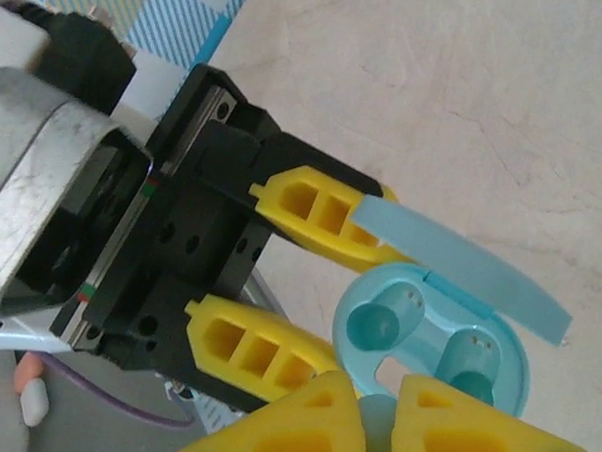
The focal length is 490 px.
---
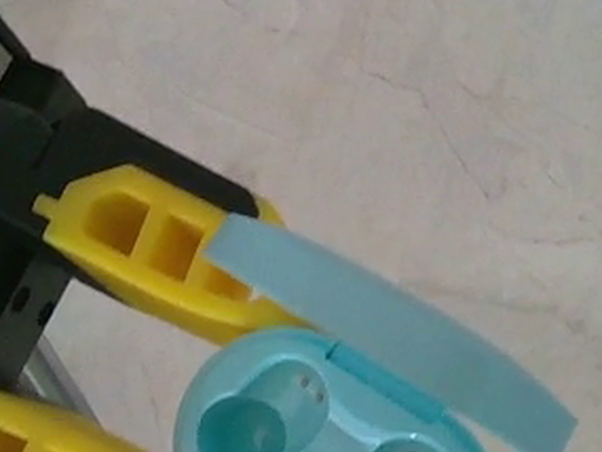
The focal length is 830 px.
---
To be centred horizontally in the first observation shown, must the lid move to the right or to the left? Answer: left
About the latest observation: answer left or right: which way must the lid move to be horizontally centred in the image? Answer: left
